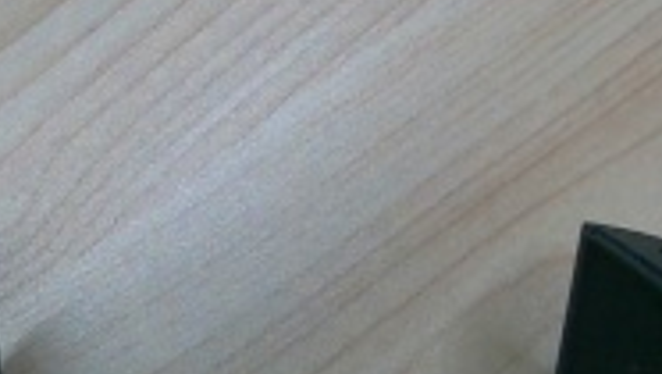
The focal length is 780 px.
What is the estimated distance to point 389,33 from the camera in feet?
0.443

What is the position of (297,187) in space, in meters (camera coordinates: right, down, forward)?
(-0.005, 0.000, 0.116)

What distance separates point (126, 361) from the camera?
0.323 ft

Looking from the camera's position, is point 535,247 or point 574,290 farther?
point 535,247

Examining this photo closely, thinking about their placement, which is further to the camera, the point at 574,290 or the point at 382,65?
the point at 382,65

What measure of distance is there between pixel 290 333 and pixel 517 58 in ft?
0.205

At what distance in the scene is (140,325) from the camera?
0.332ft

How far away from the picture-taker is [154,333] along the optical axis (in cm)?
10.1

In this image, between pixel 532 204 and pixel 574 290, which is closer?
pixel 574 290

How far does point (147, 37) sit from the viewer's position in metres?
0.128

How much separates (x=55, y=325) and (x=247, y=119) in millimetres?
44

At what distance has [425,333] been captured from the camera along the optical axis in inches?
4.20

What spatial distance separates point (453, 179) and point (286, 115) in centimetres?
2.7

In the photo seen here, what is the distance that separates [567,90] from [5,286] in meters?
0.093

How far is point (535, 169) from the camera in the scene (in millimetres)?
124

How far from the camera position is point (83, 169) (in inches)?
4.46

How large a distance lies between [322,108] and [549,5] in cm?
4.7

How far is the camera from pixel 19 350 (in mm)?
97

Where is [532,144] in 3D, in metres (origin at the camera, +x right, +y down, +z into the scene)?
(0.030, -0.006, 0.126)

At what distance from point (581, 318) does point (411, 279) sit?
27mm

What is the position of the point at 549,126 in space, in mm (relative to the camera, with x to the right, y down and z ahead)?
(34, -9, 129)
